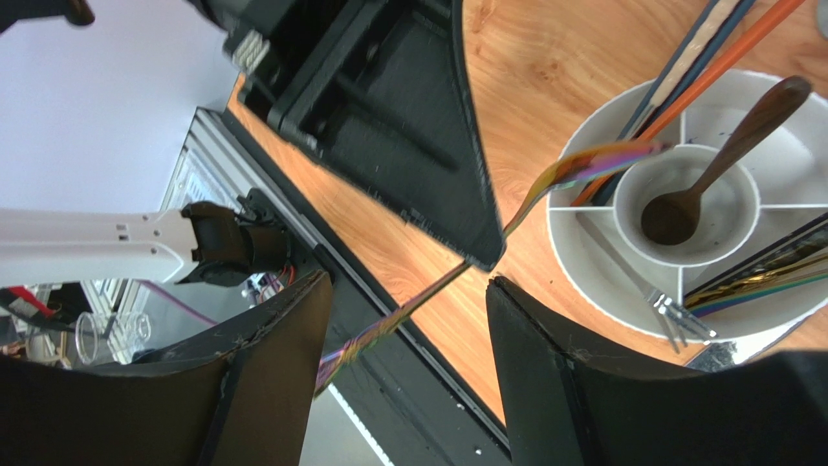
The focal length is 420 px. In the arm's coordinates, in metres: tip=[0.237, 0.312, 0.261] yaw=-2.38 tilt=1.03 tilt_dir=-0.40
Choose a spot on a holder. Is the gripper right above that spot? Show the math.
Holder: pixel (574, 254)
Spot straight below the gripper: (573, 256)
Offset right in the image ~ 0.019 m
Offset up in the image ~ 0.004 m
Image right, in the arm's axes = (cos(yaw), sin(yaw)) = (cos(-2.38), sin(-2.38)) = (-0.724, -0.690)
Image up, in the arm's axes = (-sin(yaw), cos(yaw)) = (0.690, -0.724)
Move = offset right * image right + offset up * image up = 0.019 * (-0.724, -0.690) + 0.004 * (0.690, -0.724) = (-0.011, -0.016) m
Target = tip + move = (0.237, 0.312) + (-0.011, -0.016) = (0.226, 0.296) m
Length of the move = sqrt((-0.011)**2 + (-0.016)**2) = 0.019 m
Lined up (within 0.02 m)? 0.019 < 0.02, so yes
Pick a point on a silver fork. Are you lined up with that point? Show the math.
Silver fork: pixel (642, 287)
Spot straight below the gripper: (573, 256)
Offset right in the image ~ 0.058 m
Offset up in the image ~ -0.016 m
Image right, in the arm's axes = (cos(yaw), sin(yaw)) = (cos(-2.38), sin(-2.38)) = (-0.724, -0.690)
Image up, in the arm's axes = (-sin(yaw), cos(yaw)) = (0.690, -0.724)
Move = offset right * image right + offset up * image up = 0.058 * (-0.724, -0.690) + (-0.016) * (0.690, -0.724) = (-0.053, -0.028) m
Target = tip + move = (0.237, 0.312) + (-0.053, -0.028) = (0.184, 0.284) m
Length of the move = sqrt((-0.053)**2 + (-0.028)**2) = 0.060 m
Lined up (within 0.02 m)? 0.060 >= 0.02, so no
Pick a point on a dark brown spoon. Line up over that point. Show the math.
Dark brown spoon: pixel (729, 148)
Spot straight below the gripper: (573, 256)
Offset right in the image ~ 0.099 m
Offset up in the image ~ 0.053 m
Image right, in the arm's axes = (cos(yaw), sin(yaw)) = (cos(-2.38), sin(-2.38)) = (-0.724, -0.690)
Image up, in the arm's axes = (-sin(yaw), cos(yaw)) = (0.690, -0.724)
Move = offset right * image right + offset up * image up = 0.099 * (-0.724, -0.690) + 0.053 * (0.690, -0.724) = (-0.035, -0.107) m
Target = tip + move = (0.237, 0.312) + (-0.035, -0.107) = (0.202, 0.205) m
Length of the move = sqrt((-0.035)**2 + (-0.107)**2) = 0.113 m
Lined up already (within 0.02 m)? 0.113 >= 0.02, so no
